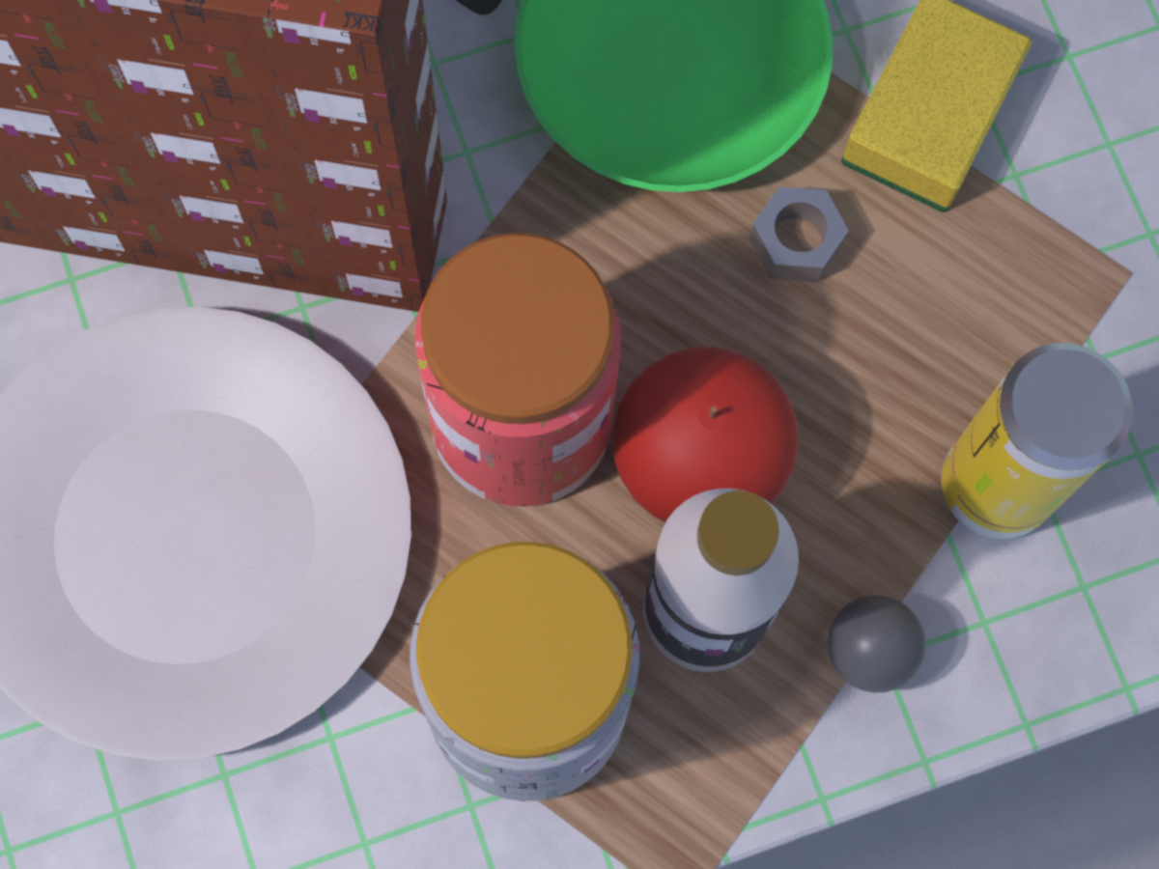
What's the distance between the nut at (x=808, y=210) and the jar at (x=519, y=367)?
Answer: My estimate is 22.3 centimetres.
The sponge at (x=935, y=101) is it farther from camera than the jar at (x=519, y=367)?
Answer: yes
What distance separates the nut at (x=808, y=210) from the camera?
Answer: Somewhere near 96.4 centimetres.
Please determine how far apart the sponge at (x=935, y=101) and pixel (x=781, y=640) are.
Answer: Looks like 26.1 centimetres.
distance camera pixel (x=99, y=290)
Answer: I'd estimate 96.2 centimetres.
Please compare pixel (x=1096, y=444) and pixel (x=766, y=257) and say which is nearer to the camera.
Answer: Pixel (x=1096, y=444) is nearer the lens.
